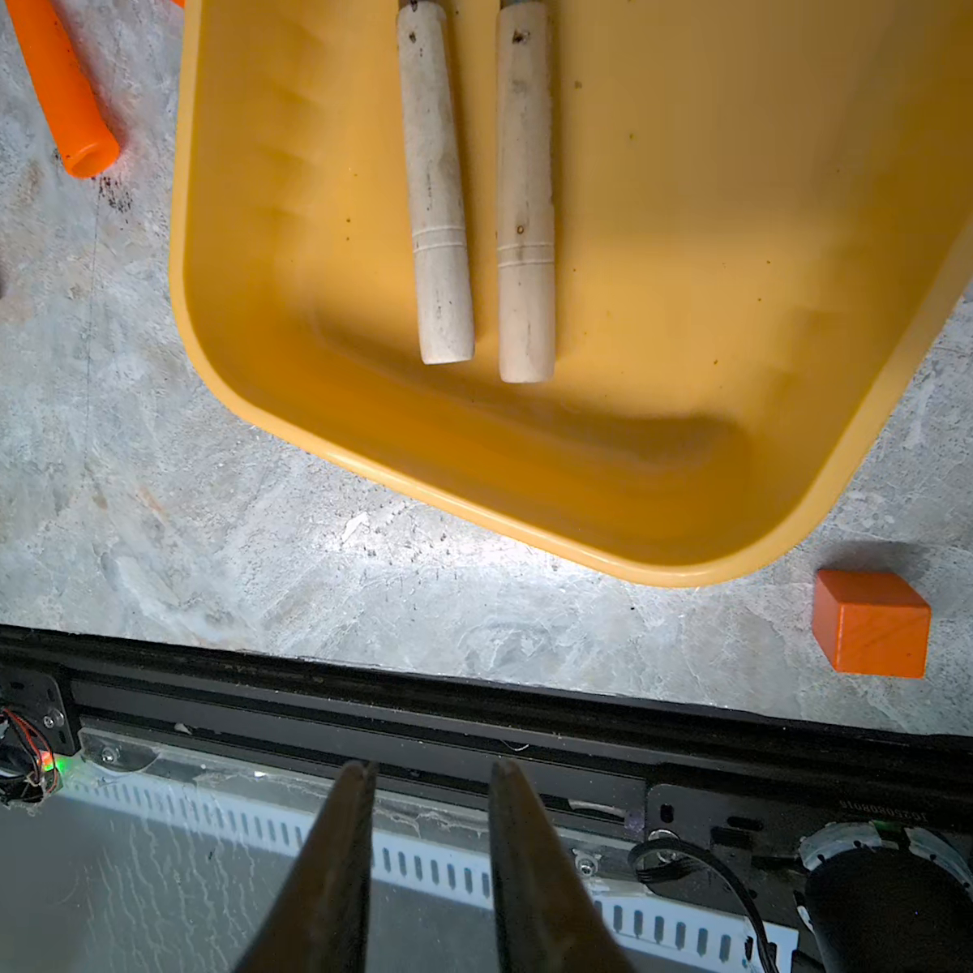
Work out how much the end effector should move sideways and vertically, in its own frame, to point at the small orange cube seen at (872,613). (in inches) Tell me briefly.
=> Shift 6.8 inches right and 1.9 inches down.
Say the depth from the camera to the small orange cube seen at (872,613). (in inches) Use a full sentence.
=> From where the picture was taken, the small orange cube seen at (872,613) is about 8.3 inches away.
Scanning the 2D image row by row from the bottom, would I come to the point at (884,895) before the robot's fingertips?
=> Yes.
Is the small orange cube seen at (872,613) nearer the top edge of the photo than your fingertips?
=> Yes.
